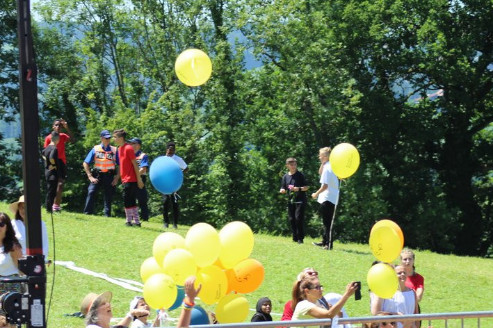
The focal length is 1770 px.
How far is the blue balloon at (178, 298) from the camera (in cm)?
1727.4
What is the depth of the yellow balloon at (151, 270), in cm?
1786.7
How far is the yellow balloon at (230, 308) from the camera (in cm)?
1751.1
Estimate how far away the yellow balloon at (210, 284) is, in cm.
1722.9
